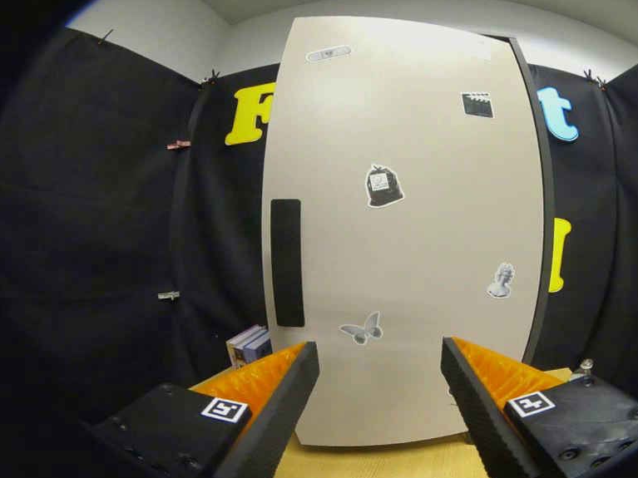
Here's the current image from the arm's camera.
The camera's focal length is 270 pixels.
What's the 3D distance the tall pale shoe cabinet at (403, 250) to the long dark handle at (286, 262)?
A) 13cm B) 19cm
A)
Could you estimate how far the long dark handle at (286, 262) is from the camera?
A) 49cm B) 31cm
B)
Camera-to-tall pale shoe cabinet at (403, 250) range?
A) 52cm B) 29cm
B)
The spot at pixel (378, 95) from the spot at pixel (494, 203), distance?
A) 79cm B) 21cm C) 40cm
B)
